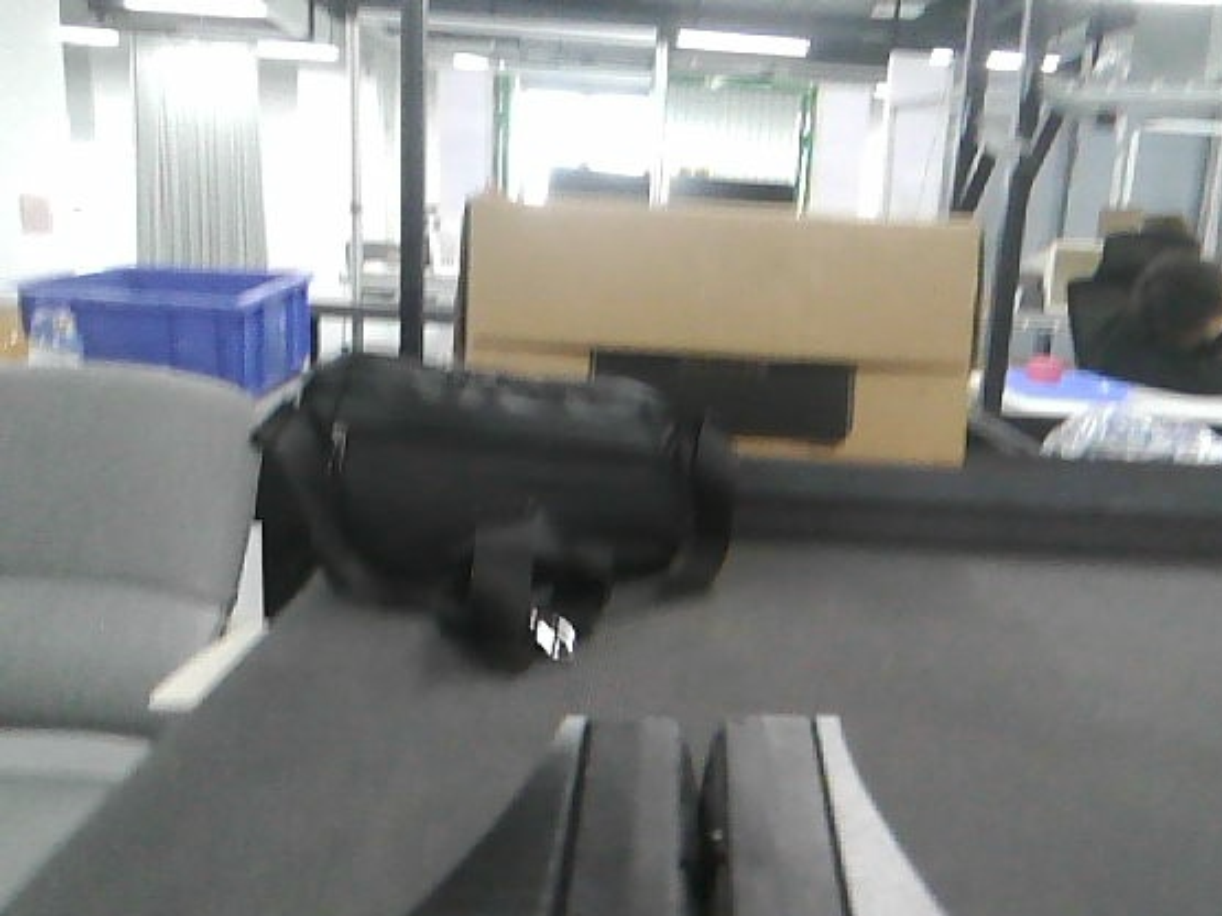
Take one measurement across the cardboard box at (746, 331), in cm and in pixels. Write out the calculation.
Real span ≈ 44.3 cm
Endpoints: (469, 315), (972, 345)
Span in pixels = √((972 − 469)² + (345 − 315)²) = 504 px
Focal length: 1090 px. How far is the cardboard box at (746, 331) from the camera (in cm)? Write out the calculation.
Depth = focal length × real span ÷ span in pixels = 1090 × 44.3 ÷ 504 = 95.8 cm
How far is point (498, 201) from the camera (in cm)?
94.2
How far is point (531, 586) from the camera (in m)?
0.73
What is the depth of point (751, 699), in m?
0.65
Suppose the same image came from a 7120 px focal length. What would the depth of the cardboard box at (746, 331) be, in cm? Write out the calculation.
Depth = focal length × real span ÷ span in pixels = 7120 × 44.3 ÷ 504 = 625.8 cm
